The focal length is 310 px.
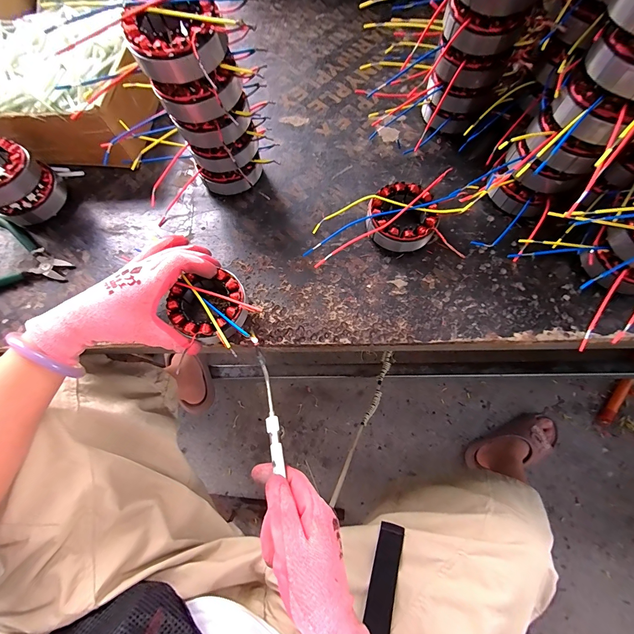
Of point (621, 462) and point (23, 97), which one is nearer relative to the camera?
point (23, 97)

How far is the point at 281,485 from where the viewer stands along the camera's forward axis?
0.269 m

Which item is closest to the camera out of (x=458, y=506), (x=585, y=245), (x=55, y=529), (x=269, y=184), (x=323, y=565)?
(x=323, y=565)

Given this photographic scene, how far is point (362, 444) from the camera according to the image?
835mm

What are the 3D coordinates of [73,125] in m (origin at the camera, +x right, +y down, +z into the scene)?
(-0.296, -0.232, 0.375)

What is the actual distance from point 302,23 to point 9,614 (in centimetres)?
89.2

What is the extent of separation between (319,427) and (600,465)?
71.7 cm

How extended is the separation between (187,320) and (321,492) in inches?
26.18

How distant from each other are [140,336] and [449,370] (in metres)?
0.660

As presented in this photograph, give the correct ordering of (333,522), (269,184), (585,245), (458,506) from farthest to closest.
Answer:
(458,506) → (269,184) → (585,245) → (333,522)

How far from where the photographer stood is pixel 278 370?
0.760 m

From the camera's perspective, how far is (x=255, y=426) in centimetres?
86.6

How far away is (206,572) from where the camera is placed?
1.175 feet

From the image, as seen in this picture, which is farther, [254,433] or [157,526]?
[254,433]

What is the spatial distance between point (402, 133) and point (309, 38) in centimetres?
26.6

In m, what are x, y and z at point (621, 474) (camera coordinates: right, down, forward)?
(0.758, 0.393, 0.771)

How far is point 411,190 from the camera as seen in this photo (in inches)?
15.50

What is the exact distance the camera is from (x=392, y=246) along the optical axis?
389 mm

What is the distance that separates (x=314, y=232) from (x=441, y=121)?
24.6 cm

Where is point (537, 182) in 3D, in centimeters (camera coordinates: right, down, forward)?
(26.2, -16.0, 36.8)

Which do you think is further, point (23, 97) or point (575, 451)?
point (575, 451)

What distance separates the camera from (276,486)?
26.8cm

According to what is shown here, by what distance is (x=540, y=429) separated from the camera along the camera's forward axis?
0.766 metres
